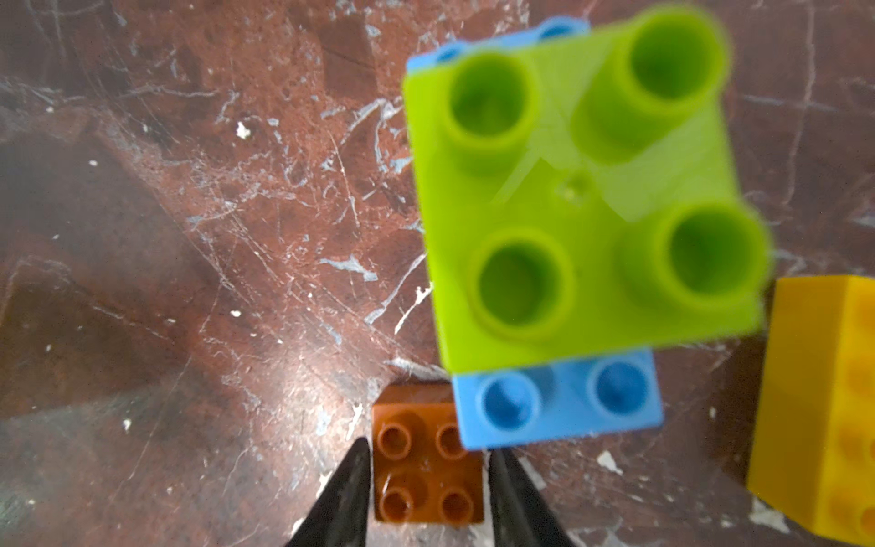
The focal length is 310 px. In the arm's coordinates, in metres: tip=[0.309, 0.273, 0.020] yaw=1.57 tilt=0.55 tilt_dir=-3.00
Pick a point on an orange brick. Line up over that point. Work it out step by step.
Orange brick: at (427, 473)
Where the gripper would land: (430, 451)
Error right in the picture ≈ 0.000 m
Error up in the picture ≈ -0.002 m
Picture right, in the arm's axes = (cos(yaw), sin(yaw)) = (cos(1.57), sin(1.57)) = (0.001, 1.000)
Picture up, in the arm's axes = (-sin(yaw), cos(yaw)) = (-1.000, 0.001)
Move = error right × picture right + error up × picture up = 0.000 × (0.001, 1.000) + (-0.002) × (-1.000, 0.001) = (0.002, 0.000) m
New position = tip + move = (0.309, 0.273) + (0.002, 0.000) = (0.311, 0.273) m
Distance to move = √(0.002² + 0.000²) = 0.002 m
Lined up to begin with (within 0.02 m)? 0.002 < 0.02, so yes
